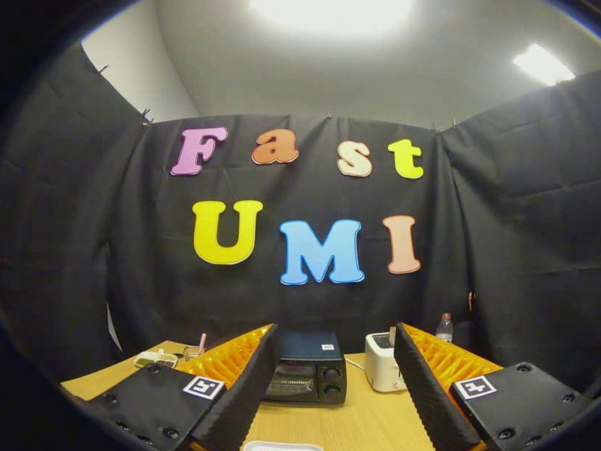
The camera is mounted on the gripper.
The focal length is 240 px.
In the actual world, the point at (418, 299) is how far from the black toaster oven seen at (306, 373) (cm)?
72.7 centimetres
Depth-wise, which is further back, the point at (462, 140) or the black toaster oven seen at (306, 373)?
the point at (462, 140)
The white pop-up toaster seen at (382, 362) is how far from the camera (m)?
0.475 metres
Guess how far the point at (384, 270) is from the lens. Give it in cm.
96.0 centimetres
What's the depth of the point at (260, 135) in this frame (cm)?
109.6 centimetres
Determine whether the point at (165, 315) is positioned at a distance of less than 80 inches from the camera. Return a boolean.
true
